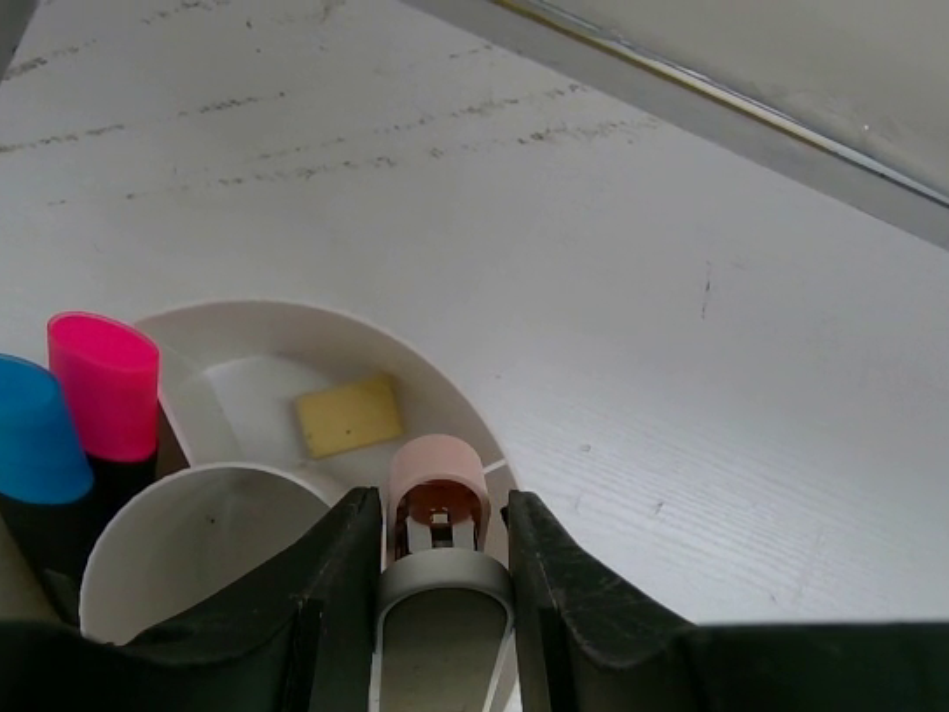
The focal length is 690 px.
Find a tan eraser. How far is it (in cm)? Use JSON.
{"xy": [355, 415], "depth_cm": 23.6}
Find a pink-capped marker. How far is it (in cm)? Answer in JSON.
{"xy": [103, 359], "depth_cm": 15.5}
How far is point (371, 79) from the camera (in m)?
0.280
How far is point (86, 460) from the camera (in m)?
0.163
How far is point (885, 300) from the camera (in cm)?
30.5
